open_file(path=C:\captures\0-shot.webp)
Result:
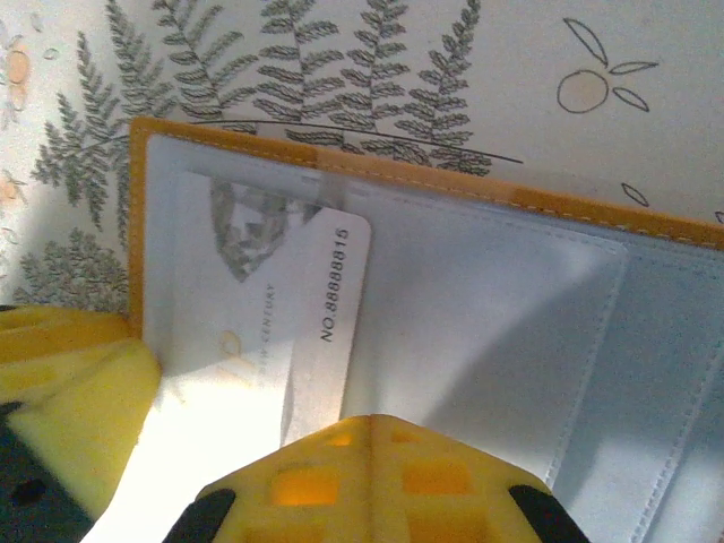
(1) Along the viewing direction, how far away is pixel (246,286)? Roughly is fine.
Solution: Somewhere near 11 centimetres.
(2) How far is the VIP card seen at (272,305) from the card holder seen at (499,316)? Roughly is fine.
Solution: Close to 5 centimetres.
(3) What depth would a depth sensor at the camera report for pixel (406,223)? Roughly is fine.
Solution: The camera is 10 centimetres from pixel (406,223).
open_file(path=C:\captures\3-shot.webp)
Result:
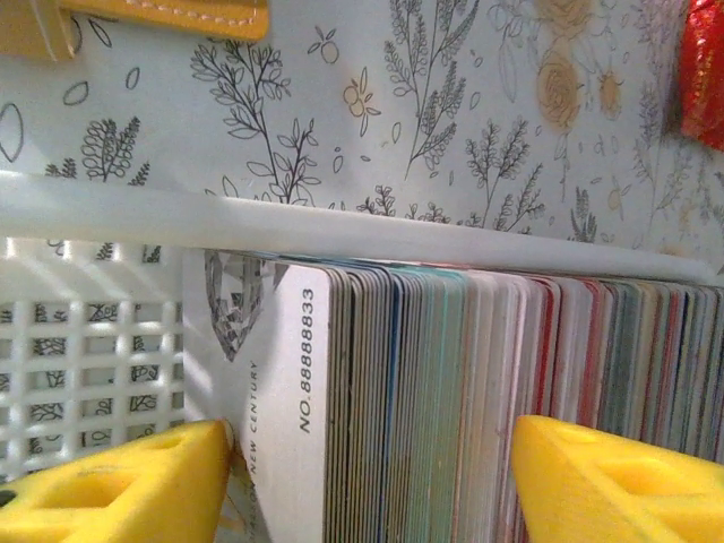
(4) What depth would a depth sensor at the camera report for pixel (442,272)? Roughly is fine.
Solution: 9 centimetres, roughly.
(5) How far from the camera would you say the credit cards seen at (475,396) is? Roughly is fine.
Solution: It's roughly 9 centimetres from the lens.
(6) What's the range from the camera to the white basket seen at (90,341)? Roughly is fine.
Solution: Its depth is about 10 centimetres.
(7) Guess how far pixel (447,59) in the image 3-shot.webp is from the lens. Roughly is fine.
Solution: I'd estimate 15 centimetres.
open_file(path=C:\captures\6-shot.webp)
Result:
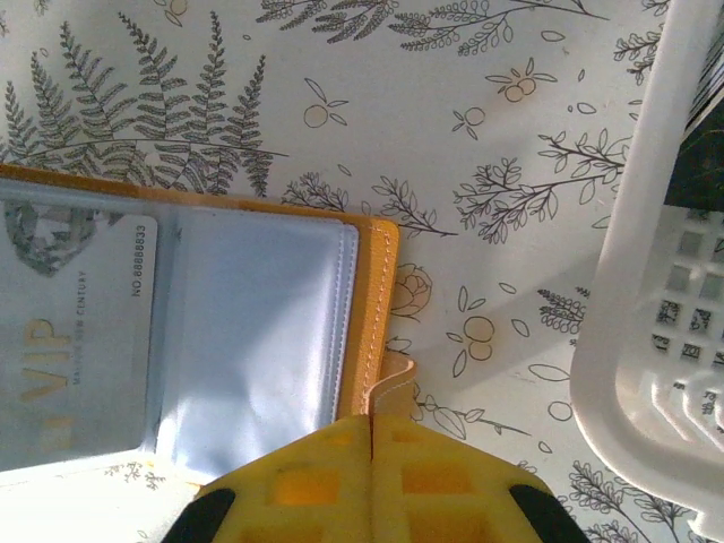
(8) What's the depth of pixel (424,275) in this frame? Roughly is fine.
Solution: Its depth is about 14 centimetres.
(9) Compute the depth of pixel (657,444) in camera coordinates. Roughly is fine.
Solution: I'd say 9 centimetres.
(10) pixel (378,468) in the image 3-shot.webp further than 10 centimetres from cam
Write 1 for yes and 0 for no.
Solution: 0
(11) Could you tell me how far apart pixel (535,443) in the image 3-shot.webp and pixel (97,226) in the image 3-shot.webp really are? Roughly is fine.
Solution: My estimate is 8 centimetres.
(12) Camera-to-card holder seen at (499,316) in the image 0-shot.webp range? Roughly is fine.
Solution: It's 9 centimetres away.
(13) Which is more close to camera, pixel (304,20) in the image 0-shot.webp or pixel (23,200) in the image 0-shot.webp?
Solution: Pixel (304,20) in the image 0-shot.webp is closest.
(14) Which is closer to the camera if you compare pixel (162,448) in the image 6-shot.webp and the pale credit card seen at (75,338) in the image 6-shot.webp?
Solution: Pretty sure it's the pale credit card seen at (75,338) in the image 6-shot.webp.
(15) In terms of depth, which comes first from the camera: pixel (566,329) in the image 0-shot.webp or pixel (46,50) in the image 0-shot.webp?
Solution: Pixel (566,329) in the image 0-shot.webp sits closer.
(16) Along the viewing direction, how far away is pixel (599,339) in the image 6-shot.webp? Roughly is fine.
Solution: Maybe 9 centimetres.
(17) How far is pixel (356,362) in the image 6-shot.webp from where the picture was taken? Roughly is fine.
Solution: 14 centimetres.
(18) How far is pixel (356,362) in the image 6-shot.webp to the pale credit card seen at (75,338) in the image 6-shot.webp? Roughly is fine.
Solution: They're about 9 centimetres apart.
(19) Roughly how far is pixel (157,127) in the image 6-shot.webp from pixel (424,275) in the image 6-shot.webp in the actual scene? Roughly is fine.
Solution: About 12 centimetres apart.
